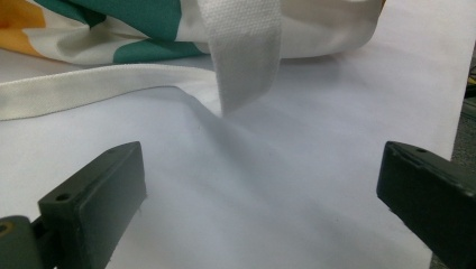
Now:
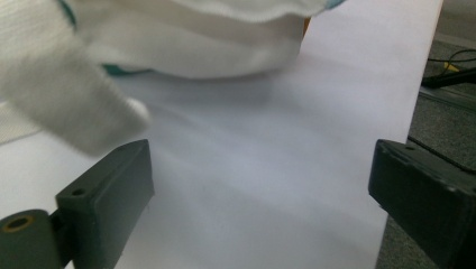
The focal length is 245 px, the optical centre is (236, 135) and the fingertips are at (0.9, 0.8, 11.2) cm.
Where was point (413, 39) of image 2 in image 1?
[459, 36]
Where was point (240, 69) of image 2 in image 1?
[319, 49]
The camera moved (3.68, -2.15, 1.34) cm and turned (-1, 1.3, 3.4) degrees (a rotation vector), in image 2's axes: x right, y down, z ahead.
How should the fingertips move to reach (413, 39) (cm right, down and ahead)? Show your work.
Match in image 1: (459, 36)
Lens distortion: small
With the camera's turn undone = (459, 36) rotated by (1, -1.3, -3.4) degrees = (444, 20)
Disparity in x = 444 - 413 = 31 px
Pixels from centre = 444 - 236 = 208 px
Depth = (focal length * move right - pixels from centre * move ahead) / disparity = (245 * 3.68 - 208 * 1.34) / 31 = (901.6 - 278.72) / 31 = 622.88 / 31 = 20.1 cm
Right of the camera ~ 14.7 cm
Down from the camera ~ -7.9 cm
From the fingertips = (right, down, depth) - fingertips = (14.7, -7.9, 20.1) - (0.9, 0.8, 11.2) = (13.8, -8.7, 8.9) cm
Between the fingers? no
